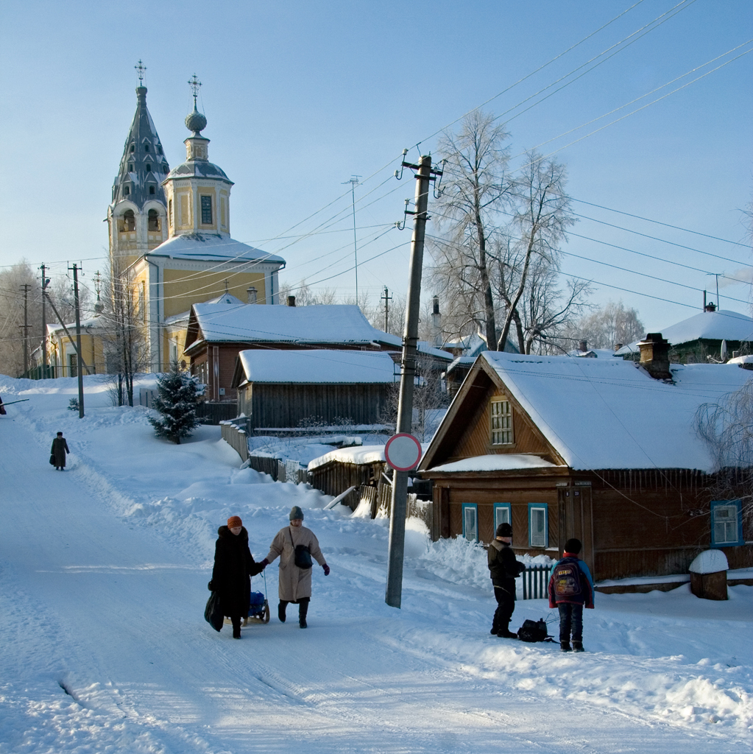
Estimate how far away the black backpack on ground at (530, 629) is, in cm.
1021.9
